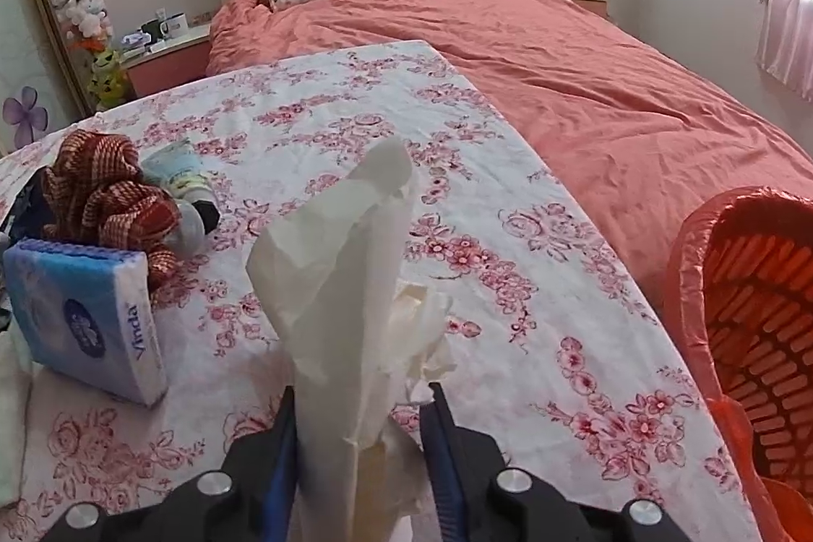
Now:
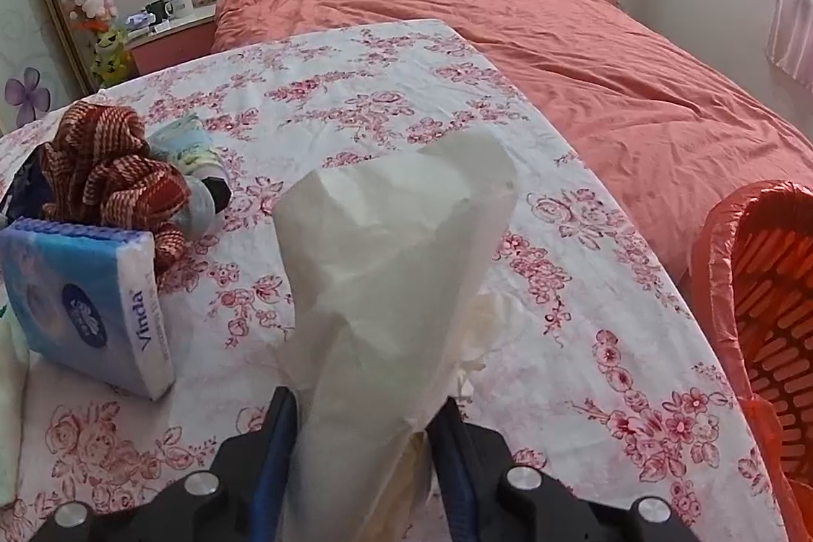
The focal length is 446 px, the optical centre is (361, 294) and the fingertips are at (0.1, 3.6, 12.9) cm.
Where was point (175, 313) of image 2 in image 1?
[169, 327]
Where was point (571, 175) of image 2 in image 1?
[542, 191]
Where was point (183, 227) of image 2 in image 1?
[175, 247]
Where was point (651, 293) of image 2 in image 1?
[617, 300]
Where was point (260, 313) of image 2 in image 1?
[246, 326]
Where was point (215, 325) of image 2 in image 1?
[205, 338]
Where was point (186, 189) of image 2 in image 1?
[177, 213]
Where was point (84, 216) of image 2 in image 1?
[84, 237]
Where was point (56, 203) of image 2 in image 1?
[57, 224]
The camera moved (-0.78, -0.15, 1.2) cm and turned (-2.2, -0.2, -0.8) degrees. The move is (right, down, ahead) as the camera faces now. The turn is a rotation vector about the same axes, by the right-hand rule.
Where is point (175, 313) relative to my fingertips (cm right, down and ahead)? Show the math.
Match in image 1: (169, 327)
Lens distortion: small
Corrected for the turn = (169, 327) rotated by (2.2, 0.2, 0.8) degrees = (171, 307)
Parallax in y = 307 - 313 = -6 px, too small to triangulate
Estimated depth ≈ 15.9 cm
Right of the camera ≈ -7.1 cm
Down from the camera ≈ 0.8 cm
Offset = (right, down, depth) - fingertips = (-7.1, 0.8, 15.9) - (0.1, 3.6, 12.9) = (-7.2, -2.8, 3.0) cm
Is that point where the fingertips would close? no
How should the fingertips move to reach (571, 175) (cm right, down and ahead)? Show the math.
Match in image 1: (542, 191)
Lens distortion: too large to triangulate
Estimated depth ≈ 18.8 cm
Right of the camera ≈ 9.9 cm
Down from the camera ≈ -5.6 cm
Offset = (right, down, depth) - fingertips = (9.9, -5.6, 18.8) - (0.1, 3.6, 12.9) = (9.8, -9.2, 5.9) cm
Is that point where the fingertips would close? no
